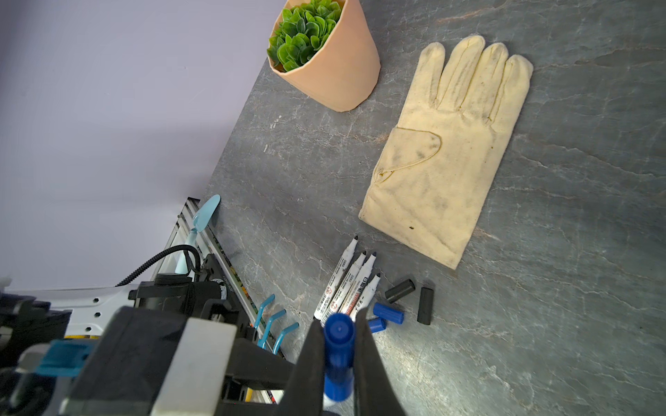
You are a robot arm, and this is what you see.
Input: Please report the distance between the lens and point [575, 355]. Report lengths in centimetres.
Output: 19.0 cm.
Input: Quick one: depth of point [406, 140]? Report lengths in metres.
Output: 0.304 m.
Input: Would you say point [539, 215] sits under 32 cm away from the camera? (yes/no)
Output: Yes.
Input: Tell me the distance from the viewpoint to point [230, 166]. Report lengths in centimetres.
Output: 56.6 cm.
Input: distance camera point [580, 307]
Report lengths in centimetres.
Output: 19.4 cm.
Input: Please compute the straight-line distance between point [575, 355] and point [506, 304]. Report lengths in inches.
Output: 2.1 in.
